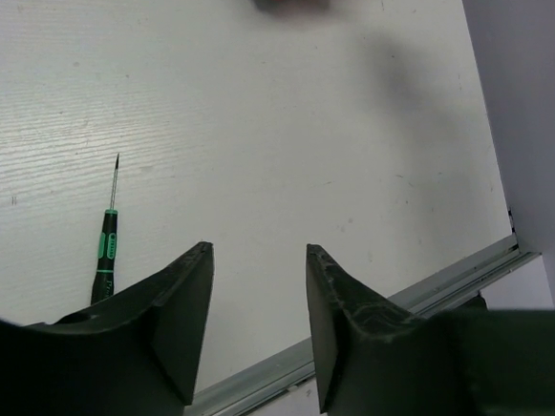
### Depth check: is point (352, 271) in front of point (469, 235) from the camera's point of view? Answer yes or no.
Yes

### In terms of distance to the camera, which is greater: point (128, 100) or point (421, 146)?
Point (421, 146)

### In this picture, how far from the camera is point (405, 196)? Round it.
19 inches

### Depth of point (285, 193) from the viewer? Round it.
16 inches

### distance point (421, 146) and point (352, 271)
Round it.
8 inches

